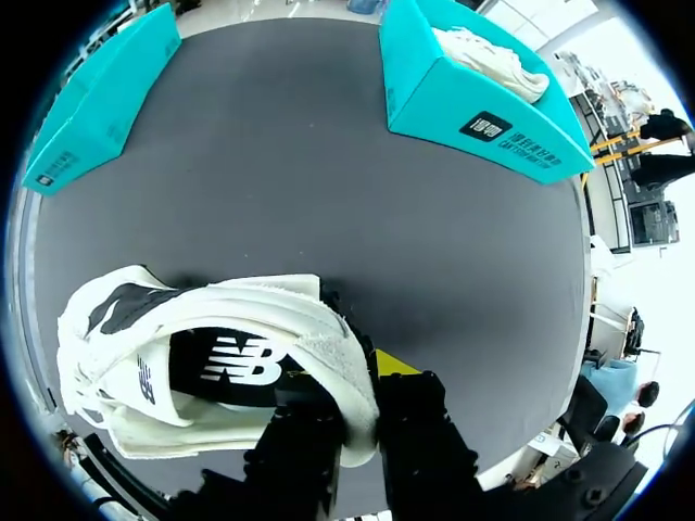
How far away does the spot at pixel (x=258, y=168) sit from the point where this was shot (millimetres)? Just the number.
220
How far away does the spot at pixel (x=330, y=249) sit from the point where this was shot (millimetres)? Just the number.
239
How far away does the spot at pixel (x=523, y=328) sit from the point where this was shot (millimetres)? Just the number.
314
How far away does the spot at pixel (x=449, y=310) sit from the point where this was shot (millimetres)? Just the number.
273
How far away does the spot at pixel (x=337, y=288) sit from the point where this was shot (millimetres)? Just the number.
239
